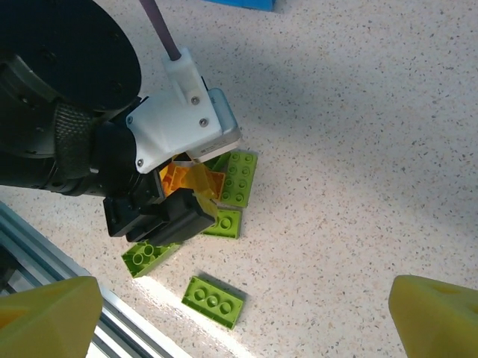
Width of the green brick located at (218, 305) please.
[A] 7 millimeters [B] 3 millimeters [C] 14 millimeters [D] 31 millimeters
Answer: D
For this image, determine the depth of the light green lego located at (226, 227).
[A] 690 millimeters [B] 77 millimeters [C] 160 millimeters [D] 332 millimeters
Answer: D
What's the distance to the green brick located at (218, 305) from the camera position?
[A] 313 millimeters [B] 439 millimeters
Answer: A
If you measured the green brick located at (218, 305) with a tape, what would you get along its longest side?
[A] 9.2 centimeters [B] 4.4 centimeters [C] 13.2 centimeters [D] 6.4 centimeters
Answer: D
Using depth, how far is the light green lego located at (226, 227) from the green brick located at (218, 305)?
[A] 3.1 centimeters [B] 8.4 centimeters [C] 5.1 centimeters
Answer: B
